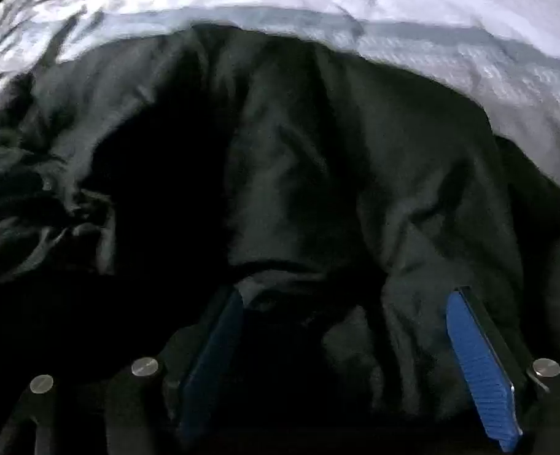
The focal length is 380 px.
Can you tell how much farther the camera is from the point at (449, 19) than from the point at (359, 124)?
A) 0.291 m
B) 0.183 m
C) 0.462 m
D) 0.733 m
B
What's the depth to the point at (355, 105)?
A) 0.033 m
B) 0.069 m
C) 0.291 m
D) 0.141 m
D
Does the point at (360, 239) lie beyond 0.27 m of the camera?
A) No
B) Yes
A
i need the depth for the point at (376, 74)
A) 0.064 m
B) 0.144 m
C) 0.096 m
B
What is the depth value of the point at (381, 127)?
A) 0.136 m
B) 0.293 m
A
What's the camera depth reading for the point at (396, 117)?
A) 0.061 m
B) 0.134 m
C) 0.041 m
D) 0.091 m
B
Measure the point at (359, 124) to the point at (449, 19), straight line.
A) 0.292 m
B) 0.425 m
A
